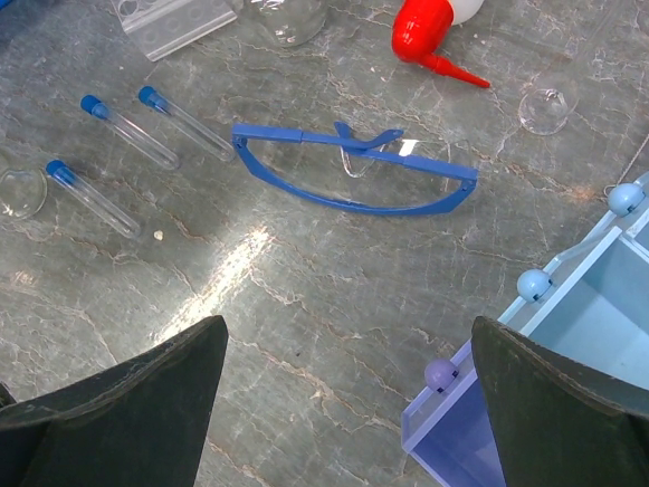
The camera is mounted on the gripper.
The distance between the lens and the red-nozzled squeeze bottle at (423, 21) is 271 mm.
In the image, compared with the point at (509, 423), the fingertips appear higher.
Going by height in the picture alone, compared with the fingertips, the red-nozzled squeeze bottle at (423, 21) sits higher.
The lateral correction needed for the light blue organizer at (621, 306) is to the right.
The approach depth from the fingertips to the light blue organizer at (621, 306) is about 74 mm.
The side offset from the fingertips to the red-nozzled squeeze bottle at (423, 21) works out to 48 mm to the right.
